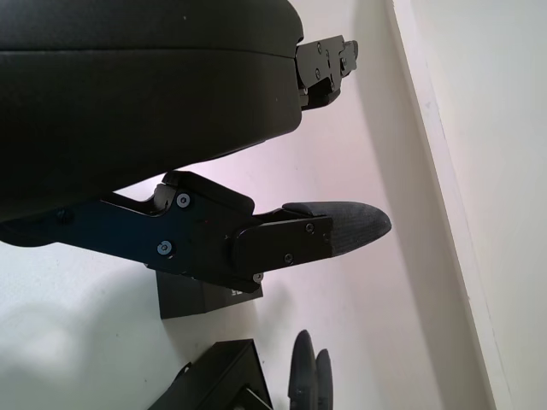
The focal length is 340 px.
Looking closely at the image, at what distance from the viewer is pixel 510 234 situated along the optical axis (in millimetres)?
454

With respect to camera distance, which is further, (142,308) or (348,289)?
(348,289)

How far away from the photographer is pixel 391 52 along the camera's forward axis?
0.477m

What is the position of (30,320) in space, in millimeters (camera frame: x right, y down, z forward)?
(-108, 53, 147)

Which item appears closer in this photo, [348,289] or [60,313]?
[60,313]

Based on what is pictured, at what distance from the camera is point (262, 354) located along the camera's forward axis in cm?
29.3

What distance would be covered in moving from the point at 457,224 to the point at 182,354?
385mm

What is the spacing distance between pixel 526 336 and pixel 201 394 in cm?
48.1

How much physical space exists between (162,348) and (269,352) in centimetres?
12.5

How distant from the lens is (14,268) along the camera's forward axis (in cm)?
14.7

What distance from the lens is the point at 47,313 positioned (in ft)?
0.505

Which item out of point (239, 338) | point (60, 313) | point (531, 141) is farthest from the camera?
point (531, 141)

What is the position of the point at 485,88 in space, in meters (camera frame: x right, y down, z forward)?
(0.288, -0.155, 0.450)

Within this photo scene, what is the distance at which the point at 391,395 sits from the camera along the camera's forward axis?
51.7 cm

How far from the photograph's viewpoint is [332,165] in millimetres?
518

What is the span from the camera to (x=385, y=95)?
48.7 cm

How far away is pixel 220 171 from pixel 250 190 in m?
0.049

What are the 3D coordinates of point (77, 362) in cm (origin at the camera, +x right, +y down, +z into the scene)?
(-9.4, 7.7, 16.0)

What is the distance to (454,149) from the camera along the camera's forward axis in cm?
46.6

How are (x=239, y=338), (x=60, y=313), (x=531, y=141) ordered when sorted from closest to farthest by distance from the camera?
(x=60, y=313) → (x=239, y=338) → (x=531, y=141)

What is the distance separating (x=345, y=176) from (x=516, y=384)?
1.233ft

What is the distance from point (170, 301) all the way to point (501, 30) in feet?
1.710
